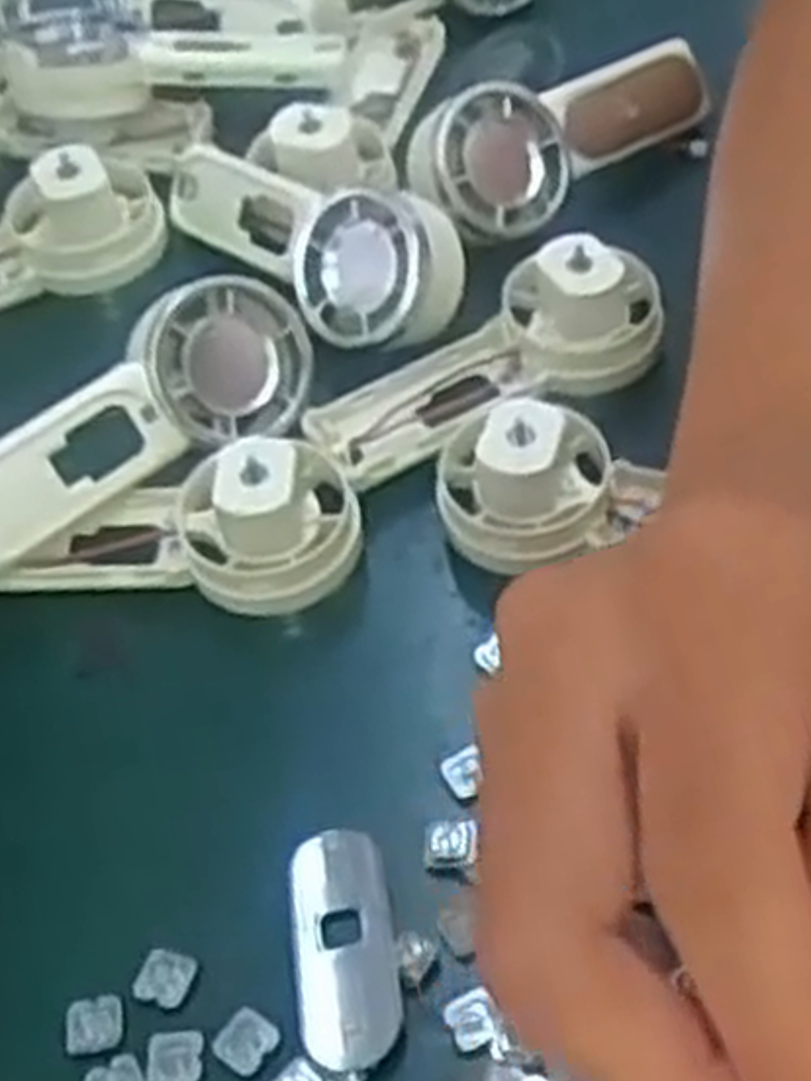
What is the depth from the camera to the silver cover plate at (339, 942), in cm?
29.7
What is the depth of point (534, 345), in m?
0.360
